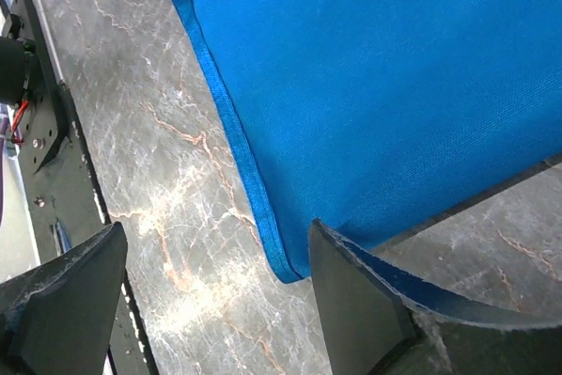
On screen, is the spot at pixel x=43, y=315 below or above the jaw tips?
below
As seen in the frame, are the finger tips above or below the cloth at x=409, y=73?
below
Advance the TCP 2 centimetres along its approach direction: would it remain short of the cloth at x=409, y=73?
yes
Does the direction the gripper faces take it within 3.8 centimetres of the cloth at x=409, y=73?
no
